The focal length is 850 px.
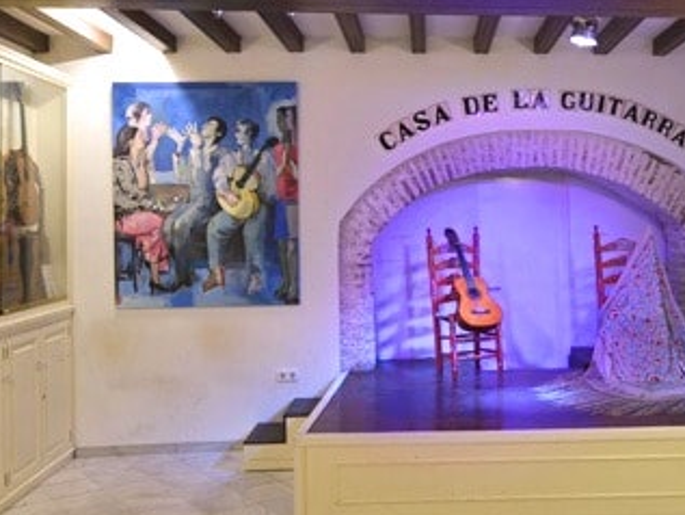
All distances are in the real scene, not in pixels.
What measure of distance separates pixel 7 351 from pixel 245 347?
1.77 metres

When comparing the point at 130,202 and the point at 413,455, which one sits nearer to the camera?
the point at 413,455

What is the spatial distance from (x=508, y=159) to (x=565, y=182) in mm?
888

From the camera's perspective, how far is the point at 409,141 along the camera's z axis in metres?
6.71

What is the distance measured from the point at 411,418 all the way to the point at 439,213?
8.56ft

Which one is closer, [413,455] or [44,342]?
[413,455]

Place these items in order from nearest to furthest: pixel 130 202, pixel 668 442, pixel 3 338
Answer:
pixel 668 442 < pixel 3 338 < pixel 130 202

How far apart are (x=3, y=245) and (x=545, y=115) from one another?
13.2 feet

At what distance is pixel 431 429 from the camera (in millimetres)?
5094

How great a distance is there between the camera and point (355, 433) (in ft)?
16.7

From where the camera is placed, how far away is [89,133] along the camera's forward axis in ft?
22.3

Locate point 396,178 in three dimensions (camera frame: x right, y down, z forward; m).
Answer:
(0.47, -0.67, 6.84)

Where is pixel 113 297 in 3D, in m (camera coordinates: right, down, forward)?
(-1.71, 0.24, 6.94)

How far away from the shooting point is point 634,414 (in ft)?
17.0

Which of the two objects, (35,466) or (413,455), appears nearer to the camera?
(413,455)

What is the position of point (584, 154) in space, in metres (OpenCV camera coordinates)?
(2.03, -0.87, 6.79)

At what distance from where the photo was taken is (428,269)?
23.4 ft

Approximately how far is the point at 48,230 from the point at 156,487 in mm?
2007

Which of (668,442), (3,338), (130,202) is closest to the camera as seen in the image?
(668,442)

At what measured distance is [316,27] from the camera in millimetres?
6432

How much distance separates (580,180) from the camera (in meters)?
7.41

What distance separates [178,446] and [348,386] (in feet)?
5.13

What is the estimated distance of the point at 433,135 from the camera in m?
6.70
